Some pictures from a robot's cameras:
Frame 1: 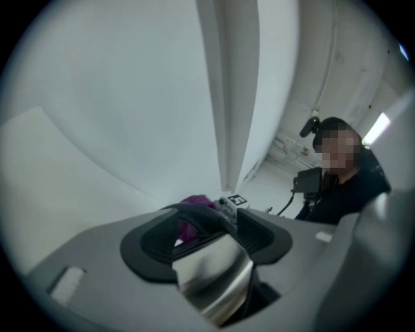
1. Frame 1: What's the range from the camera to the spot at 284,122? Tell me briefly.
About 129.7 centimetres.
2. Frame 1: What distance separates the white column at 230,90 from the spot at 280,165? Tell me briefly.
Looks like 212.3 centimetres.
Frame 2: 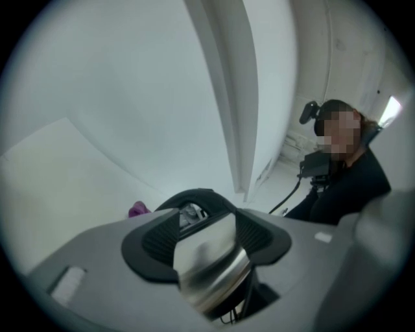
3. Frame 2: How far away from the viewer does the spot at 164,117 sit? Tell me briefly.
It's about 33.4 centimetres away.
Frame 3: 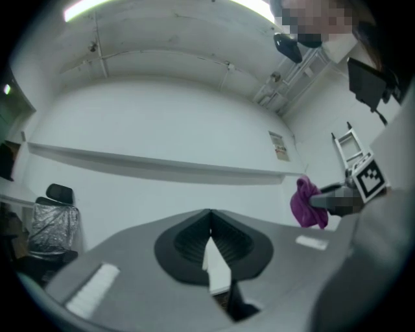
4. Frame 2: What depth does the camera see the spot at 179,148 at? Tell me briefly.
It's 44.3 centimetres away.
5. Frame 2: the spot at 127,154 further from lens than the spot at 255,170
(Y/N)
N
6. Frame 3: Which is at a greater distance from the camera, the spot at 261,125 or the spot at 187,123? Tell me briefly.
Probably the spot at 261,125.
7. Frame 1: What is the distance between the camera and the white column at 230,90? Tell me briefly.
Estimated at 39.3 centimetres.
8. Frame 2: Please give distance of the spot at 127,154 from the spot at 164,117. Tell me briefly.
The distance is about 21.0 centimetres.
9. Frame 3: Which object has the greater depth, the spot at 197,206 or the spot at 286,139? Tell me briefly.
I'd go with the spot at 286,139.
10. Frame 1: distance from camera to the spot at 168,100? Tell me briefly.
That's 27.9 centimetres.
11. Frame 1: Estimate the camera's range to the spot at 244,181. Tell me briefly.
Looks like 150.7 centimetres.
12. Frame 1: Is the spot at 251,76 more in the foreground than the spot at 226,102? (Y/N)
Y
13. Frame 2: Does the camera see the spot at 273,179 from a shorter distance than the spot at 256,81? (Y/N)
N
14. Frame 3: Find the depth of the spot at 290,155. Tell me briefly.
114.5 centimetres or so.
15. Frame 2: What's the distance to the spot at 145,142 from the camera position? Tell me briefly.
The depth is 35.0 centimetres.
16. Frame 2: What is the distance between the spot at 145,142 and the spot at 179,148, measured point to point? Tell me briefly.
Estimated: 15.3 centimetres.
